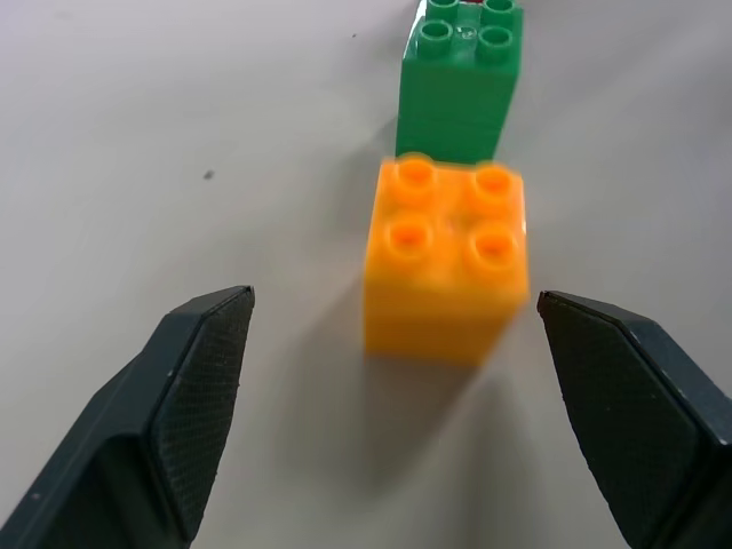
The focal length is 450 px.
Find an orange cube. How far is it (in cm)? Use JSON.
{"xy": [446, 271], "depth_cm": 9.2}
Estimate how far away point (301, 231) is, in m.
0.139
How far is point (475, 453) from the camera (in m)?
0.102
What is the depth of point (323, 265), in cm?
13.1
